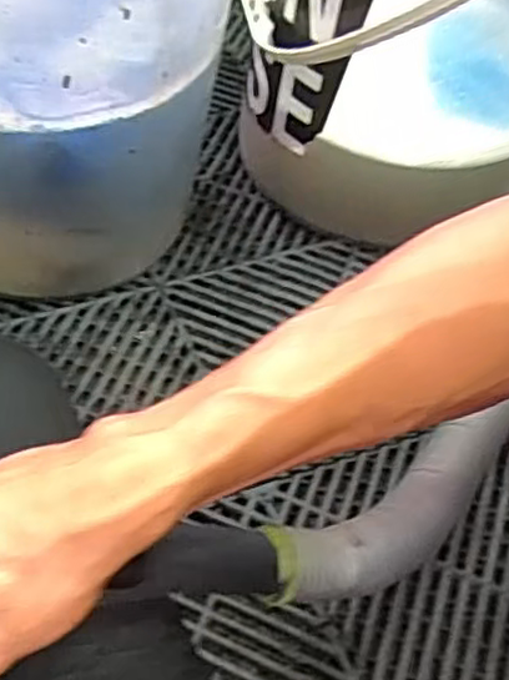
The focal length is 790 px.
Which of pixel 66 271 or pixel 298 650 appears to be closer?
pixel 298 650

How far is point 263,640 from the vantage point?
51.5 centimetres

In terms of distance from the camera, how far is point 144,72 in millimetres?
500

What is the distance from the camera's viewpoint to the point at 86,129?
50.4 centimetres

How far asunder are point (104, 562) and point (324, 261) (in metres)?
0.468

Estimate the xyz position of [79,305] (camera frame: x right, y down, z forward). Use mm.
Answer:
(-147, -29, 647)

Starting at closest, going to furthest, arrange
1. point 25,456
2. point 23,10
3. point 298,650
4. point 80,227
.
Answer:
1. point 25,456
2. point 23,10
3. point 298,650
4. point 80,227

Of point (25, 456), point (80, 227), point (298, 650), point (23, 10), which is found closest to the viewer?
point (25, 456)

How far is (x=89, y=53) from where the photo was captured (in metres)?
0.466

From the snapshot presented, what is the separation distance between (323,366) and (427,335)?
0.045 meters

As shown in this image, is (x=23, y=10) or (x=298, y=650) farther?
(x=298, y=650)

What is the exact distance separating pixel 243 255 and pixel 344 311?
0.380 m

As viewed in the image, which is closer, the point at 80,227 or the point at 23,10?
the point at 23,10

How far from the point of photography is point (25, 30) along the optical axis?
1.440 ft

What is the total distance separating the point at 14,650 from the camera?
298mm

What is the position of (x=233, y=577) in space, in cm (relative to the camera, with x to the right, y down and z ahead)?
(-1.2, 11.7, 39.0)

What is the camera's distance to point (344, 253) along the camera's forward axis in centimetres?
73.4

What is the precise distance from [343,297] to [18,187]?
0.928 feet

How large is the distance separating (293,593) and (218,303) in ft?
1.038

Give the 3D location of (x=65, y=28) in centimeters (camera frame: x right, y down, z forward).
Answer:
(-10.8, -17.7, 44.3)

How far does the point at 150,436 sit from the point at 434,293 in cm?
13.0

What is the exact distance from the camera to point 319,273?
71.6 centimetres

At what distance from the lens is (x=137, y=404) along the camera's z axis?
60.8 cm
